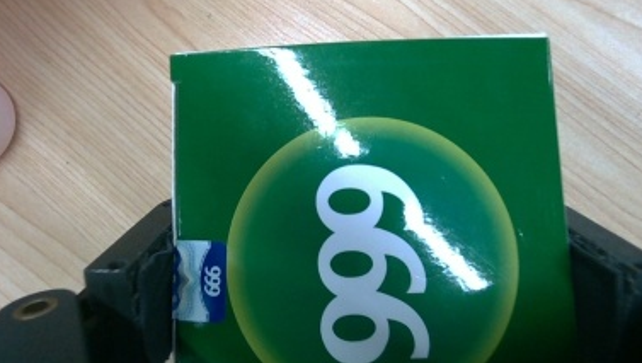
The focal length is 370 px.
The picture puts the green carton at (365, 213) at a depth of 7.2 centimeters.
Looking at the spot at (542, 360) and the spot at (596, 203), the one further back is the spot at (596, 203).
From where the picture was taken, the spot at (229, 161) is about 7.4 centimeters away.
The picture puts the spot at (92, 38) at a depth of 15.8 centimeters.
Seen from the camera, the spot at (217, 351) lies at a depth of 7.2 centimeters.
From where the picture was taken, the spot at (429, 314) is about 7.0 centimeters away.
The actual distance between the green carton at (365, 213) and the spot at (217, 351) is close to 4.0 centimeters.
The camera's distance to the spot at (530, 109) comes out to 7.2 centimeters.
